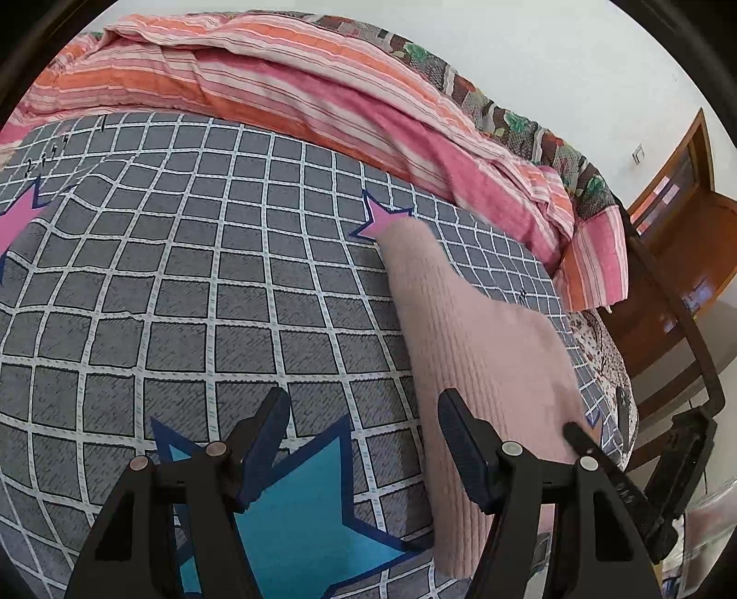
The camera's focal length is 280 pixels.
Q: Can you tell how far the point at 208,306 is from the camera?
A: 16.6 centimeters
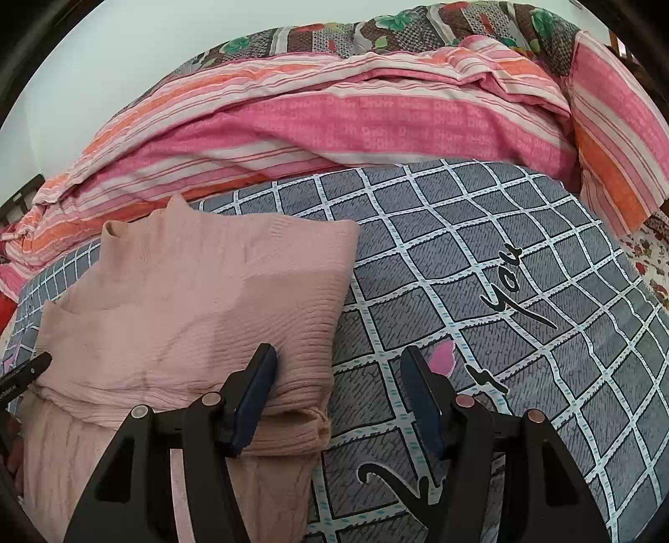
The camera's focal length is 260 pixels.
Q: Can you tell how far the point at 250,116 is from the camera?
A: 23.1 centimeters
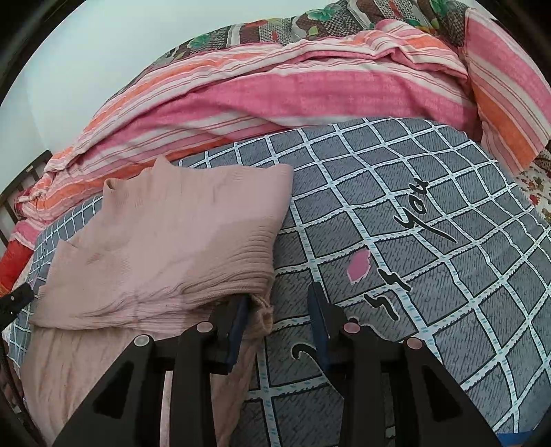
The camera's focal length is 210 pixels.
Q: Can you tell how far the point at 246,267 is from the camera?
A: 13.2 centimeters
